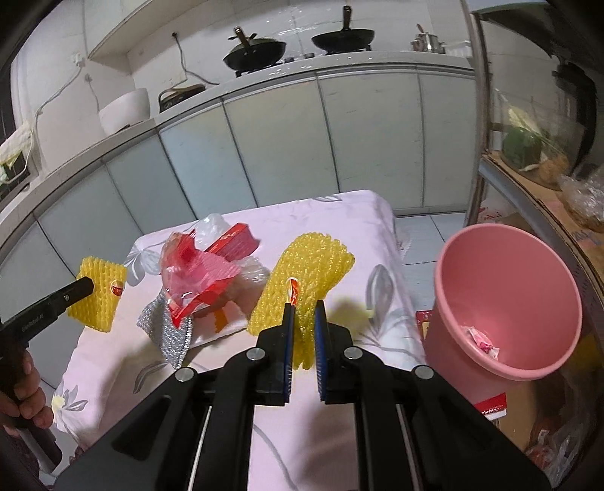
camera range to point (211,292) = 20.6 cm
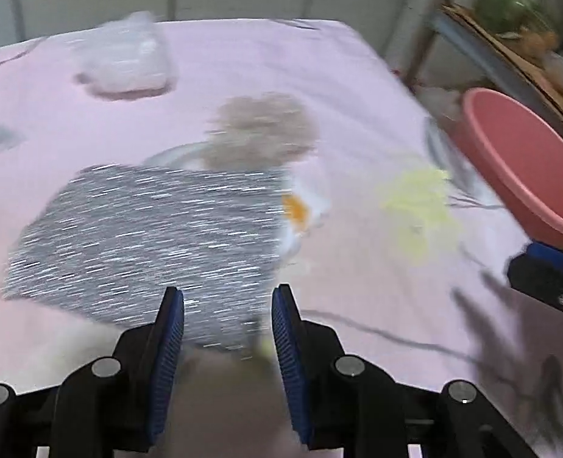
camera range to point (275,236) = 17.6 cm
